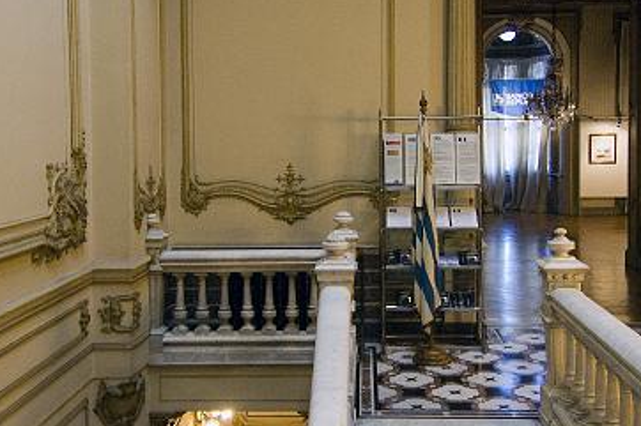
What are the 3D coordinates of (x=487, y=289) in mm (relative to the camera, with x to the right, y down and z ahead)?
(1699, 779, 9737)

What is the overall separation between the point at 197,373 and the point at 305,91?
2.49m

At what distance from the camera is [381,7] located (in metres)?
7.71

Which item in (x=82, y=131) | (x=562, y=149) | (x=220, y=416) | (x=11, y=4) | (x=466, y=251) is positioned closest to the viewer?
(x=11, y=4)

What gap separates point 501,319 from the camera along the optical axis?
321 inches

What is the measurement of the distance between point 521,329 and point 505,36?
46.0ft

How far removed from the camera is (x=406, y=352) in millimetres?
6995

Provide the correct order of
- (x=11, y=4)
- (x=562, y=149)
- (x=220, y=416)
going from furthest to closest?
1. (x=562, y=149)
2. (x=220, y=416)
3. (x=11, y=4)

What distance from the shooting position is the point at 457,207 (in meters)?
7.44

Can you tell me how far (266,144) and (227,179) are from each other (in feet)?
1.38

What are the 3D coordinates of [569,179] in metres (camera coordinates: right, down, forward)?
(4.74, -0.63, 18.41)

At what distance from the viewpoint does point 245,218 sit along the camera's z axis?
7698mm

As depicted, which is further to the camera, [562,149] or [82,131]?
[562,149]

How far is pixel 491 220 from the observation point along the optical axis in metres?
18.2

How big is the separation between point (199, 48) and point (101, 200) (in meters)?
2.05

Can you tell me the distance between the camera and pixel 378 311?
304 inches

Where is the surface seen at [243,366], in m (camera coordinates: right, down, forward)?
(-0.53, 1.06, 6.50)

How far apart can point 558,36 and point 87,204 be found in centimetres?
1313

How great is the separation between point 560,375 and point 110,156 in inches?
120

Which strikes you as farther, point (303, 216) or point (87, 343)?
point (303, 216)

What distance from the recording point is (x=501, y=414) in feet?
17.7

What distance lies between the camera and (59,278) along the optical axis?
542 cm
